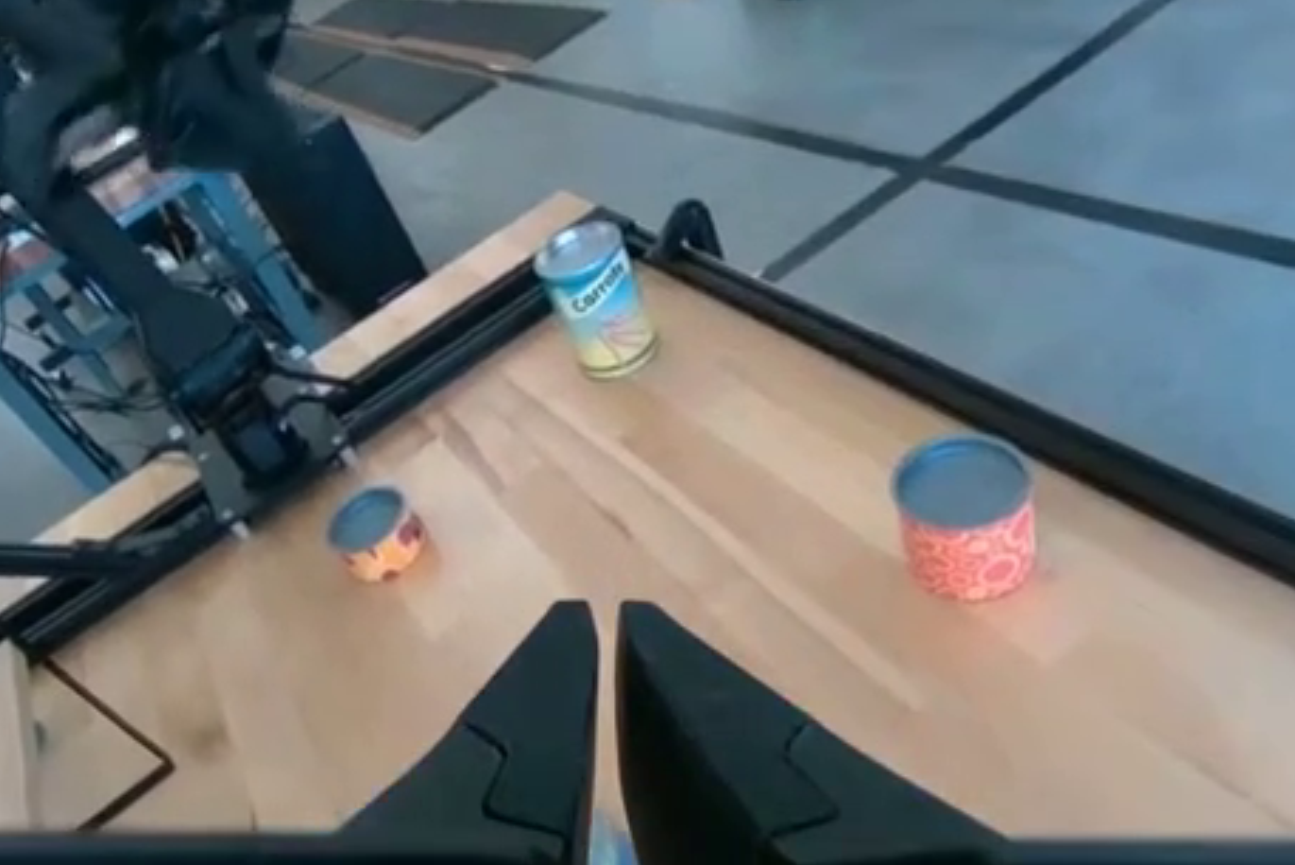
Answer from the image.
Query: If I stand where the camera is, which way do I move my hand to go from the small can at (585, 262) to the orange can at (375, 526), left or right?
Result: Left
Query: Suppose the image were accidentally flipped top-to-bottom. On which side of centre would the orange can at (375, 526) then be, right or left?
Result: Left
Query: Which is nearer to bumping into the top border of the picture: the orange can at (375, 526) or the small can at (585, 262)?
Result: The small can
